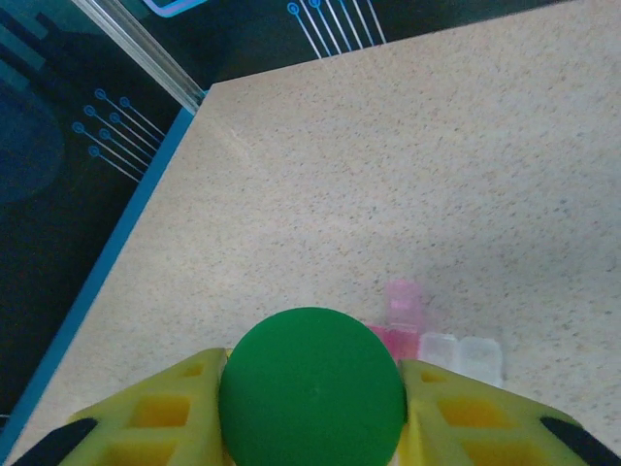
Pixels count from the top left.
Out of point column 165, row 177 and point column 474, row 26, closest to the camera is point column 474, row 26.
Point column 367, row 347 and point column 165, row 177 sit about 657 millimeters from each other.
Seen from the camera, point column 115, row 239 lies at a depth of 667 millimeters.
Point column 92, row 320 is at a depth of 571 millimeters.
